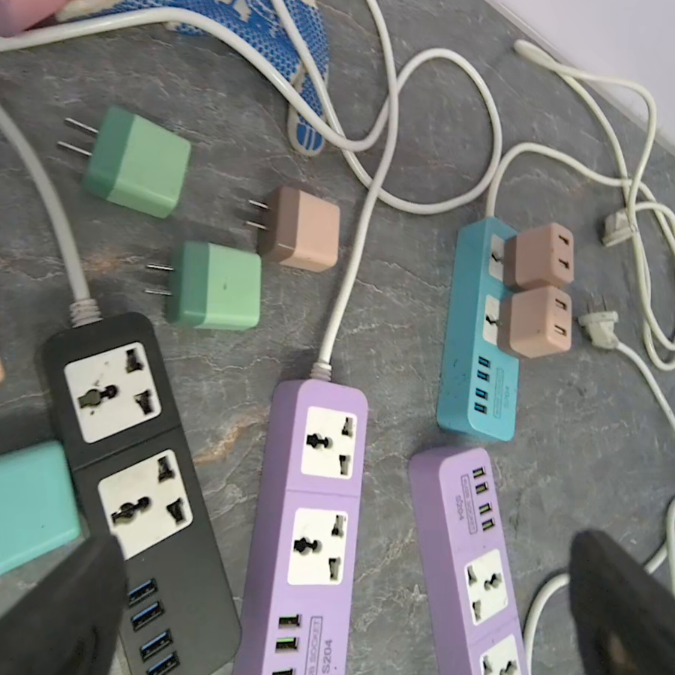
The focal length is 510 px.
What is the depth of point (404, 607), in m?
0.324
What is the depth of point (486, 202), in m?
0.448
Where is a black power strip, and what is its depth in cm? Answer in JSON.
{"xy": [104, 370], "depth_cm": 23.1}
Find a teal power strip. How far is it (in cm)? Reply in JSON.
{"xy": [474, 401], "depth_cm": 35.4}
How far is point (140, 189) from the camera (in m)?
0.263
